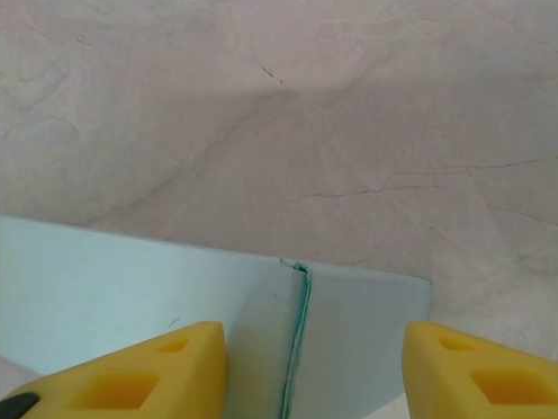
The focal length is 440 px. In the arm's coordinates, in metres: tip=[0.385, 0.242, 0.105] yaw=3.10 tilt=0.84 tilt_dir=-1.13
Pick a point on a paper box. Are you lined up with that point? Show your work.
Paper box: pixel (98, 284)
Where the gripper would land if it went straight down: (314, 345)
Offset right in the picture ≈ -0.065 m
Offset up in the picture ≈ 0.013 m
Picture right, in the arm's axes = (cos(yaw), sin(yaw)) = (cos(3.10), sin(3.10)) = (-0.999, 0.042)
Picture up, in the arm's axes = (-sin(yaw), cos(yaw)) = (-0.042, -0.999)
Move = offset right × picture right + offset up × picture up = -0.065 × (-0.999, 0.042) + 0.013 × (-0.042, -0.999) = (0.064, -0.016) m
Goal = tip + move = (0.385, 0.242) + (0.064, -0.016) = (0.449, 0.226) m
Length of the move = √(0.064² + (-0.016)²) = 0.066 m
Lined up (within 0.02 m)? 0.066 ≥ 0.02, so no
